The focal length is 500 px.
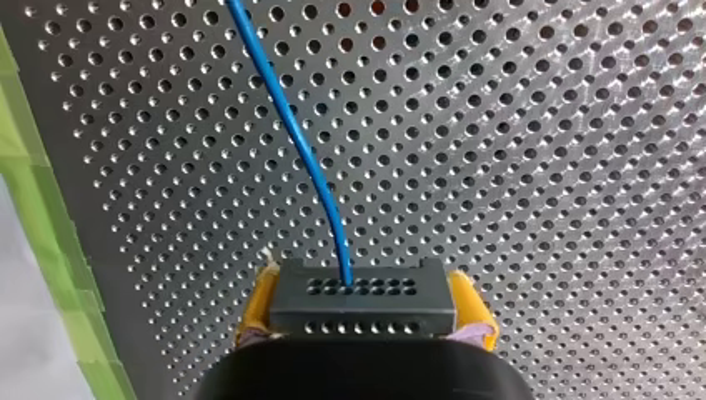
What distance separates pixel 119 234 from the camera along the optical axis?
0.397m

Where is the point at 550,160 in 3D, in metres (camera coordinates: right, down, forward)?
(0.135, -0.037, 0.349)

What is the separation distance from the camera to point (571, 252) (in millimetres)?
391

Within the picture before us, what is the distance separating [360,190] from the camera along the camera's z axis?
0.368m

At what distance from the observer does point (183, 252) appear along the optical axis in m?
0.405

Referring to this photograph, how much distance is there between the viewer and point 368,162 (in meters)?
0.354

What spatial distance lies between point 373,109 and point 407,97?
0.023m

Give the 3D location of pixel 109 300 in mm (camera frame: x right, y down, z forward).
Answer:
(-214, 75, 438)

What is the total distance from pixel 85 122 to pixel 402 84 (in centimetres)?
21.8

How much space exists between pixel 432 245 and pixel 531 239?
7.6cm

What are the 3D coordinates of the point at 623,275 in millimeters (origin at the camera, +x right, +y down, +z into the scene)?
(214, 49, 402)

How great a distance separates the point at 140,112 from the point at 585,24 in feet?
0.943

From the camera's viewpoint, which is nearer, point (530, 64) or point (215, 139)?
point (530, 64)

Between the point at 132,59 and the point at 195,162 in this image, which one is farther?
the point at 195,162

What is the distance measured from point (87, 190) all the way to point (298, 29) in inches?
7.97

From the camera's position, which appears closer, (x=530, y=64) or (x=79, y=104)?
(x=530, y=64)

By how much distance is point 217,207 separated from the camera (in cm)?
37.9

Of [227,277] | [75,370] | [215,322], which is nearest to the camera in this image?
[227,277]

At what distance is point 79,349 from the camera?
474mm

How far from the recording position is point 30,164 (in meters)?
0.365

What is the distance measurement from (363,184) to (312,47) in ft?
0.334

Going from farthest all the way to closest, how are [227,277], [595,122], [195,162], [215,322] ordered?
[215,322] > [227,277] > [195,162] > [595,122]

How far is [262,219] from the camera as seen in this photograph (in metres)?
0.384
